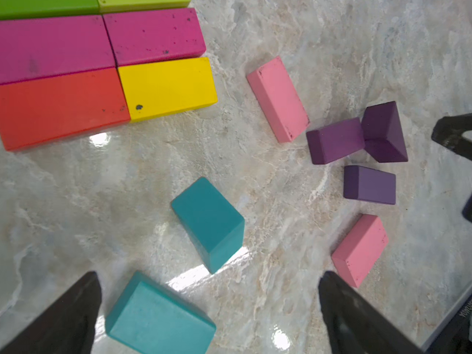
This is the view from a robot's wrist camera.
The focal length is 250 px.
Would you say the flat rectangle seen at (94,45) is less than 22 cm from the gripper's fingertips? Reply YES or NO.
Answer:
YES
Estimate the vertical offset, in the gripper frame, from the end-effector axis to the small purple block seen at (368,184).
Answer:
The gripper should go 2.0 in down.
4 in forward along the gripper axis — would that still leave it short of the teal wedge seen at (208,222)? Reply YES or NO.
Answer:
NO
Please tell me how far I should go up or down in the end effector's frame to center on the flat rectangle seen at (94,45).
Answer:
Shift 2.8 in up.
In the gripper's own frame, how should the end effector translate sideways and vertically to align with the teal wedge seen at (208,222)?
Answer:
It's 0.1 in left and 0.9 in down.
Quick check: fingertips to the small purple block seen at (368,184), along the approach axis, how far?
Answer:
I'd say 5.0 in.
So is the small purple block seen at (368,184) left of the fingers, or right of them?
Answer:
Confirmed: right.
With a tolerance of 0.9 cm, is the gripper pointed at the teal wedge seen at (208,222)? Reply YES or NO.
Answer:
NO
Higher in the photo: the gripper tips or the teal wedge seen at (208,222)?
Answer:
In the photo, the teal wedge seen at (208,222) appears higher than the gripper tips.
